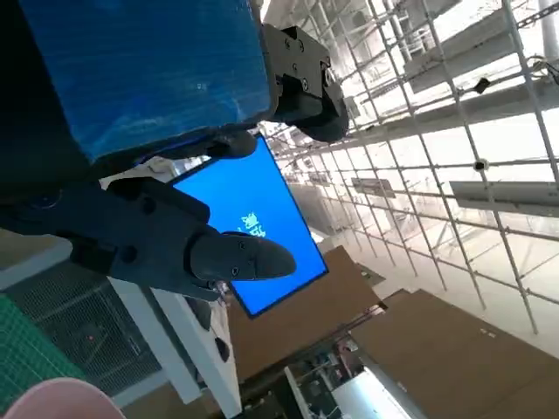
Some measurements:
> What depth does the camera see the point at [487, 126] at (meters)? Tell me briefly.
The point at [487, 126] appears at a camera distance of 2.581 meters.
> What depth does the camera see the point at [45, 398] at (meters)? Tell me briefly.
The point at [45, 398] appears at a camera distance of 0.253 meters.
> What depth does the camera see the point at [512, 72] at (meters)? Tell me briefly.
The point at [512, 72] appears at a camera distance of 2.171 meters.
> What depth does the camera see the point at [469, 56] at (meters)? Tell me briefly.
The point at [469, 56] appears at a camera distance of 2.288 meters.
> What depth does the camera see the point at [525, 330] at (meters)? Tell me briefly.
The point at [525, 330] appears at a camera distance of 2.672 meters.
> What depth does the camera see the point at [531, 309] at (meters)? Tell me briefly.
The point at [531, 309] appears at a camera distance of 2.747 meters.
